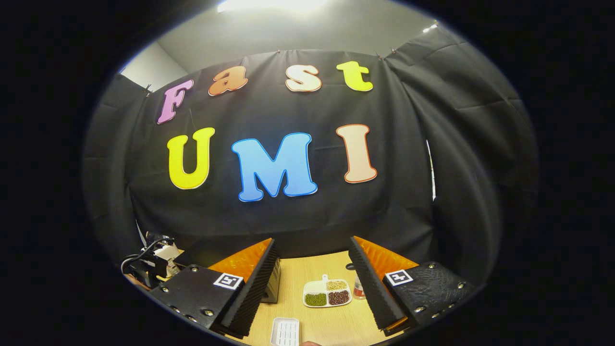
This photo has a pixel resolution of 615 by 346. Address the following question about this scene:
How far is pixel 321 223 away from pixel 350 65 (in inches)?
41.69

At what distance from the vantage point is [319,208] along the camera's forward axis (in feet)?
2.18

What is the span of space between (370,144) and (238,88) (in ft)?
2.45

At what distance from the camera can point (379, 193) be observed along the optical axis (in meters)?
0.69

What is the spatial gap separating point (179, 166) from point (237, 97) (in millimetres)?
478

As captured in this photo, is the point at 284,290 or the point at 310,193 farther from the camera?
the point at 310,193

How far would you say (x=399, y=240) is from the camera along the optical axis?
0.64 m

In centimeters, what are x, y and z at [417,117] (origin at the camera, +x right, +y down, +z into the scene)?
(59.9, -36.2, 62.8)

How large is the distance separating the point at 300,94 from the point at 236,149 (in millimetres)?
427

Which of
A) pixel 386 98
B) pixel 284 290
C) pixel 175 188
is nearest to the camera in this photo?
pixel 284 290

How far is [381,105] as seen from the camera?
2.271ft

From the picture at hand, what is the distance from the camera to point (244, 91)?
0.62m

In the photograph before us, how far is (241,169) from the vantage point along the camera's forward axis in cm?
62.1

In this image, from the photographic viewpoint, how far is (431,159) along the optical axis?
0.61 m

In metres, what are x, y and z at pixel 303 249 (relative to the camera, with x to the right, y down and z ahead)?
(-0.021, 0.388, 0.651)

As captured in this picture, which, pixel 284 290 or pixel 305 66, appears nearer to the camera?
pixel 284 290

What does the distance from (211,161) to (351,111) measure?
724 millimetres

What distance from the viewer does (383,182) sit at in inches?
27.28

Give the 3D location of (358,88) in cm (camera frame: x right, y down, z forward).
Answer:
(28.1, -55.4, 69.0)

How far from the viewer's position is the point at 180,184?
562mm

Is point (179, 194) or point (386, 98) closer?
point (179, 194)

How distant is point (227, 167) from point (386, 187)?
0.75m

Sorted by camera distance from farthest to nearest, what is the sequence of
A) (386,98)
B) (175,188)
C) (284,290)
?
(386,98)
(175,188)
(284,290)
